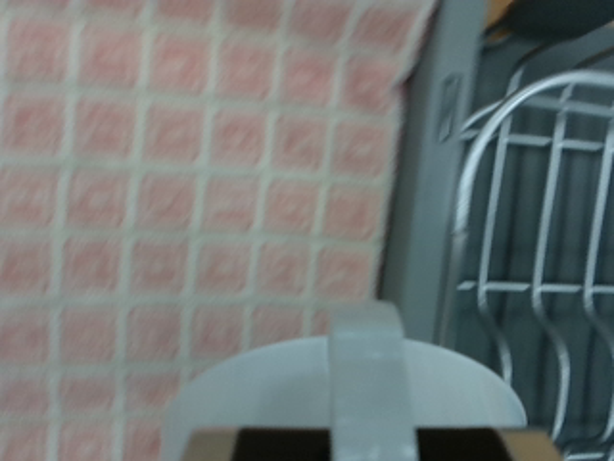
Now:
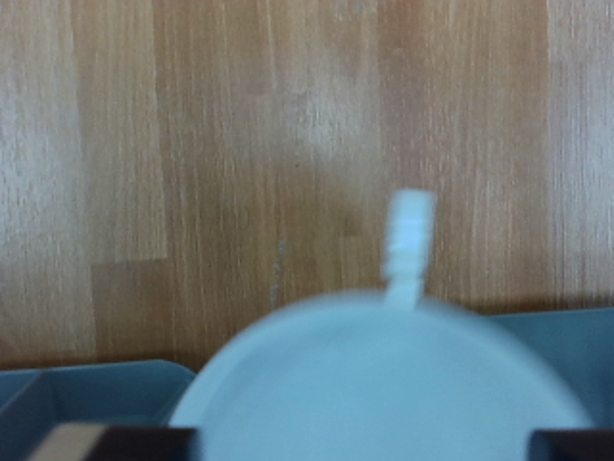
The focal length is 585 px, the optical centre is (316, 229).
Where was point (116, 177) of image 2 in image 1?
out of view
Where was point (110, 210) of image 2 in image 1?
out of view
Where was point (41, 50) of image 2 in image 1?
out of view
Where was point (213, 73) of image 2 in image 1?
out of view
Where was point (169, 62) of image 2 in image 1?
out of view
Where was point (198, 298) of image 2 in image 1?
out of view
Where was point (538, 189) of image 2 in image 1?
out of view
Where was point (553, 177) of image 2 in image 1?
out of view
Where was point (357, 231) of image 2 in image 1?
out of view
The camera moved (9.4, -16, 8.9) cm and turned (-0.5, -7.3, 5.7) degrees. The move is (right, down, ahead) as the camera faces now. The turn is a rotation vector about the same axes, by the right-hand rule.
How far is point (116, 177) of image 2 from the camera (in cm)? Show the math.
Match in image 1: out of view, so can't triangulate
Estimated depth ≈ 21.2 cm
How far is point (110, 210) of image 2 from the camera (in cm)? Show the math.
Match in image 1: out of view, so can't triangulate
Estimated depth ≈ 21.2 cm
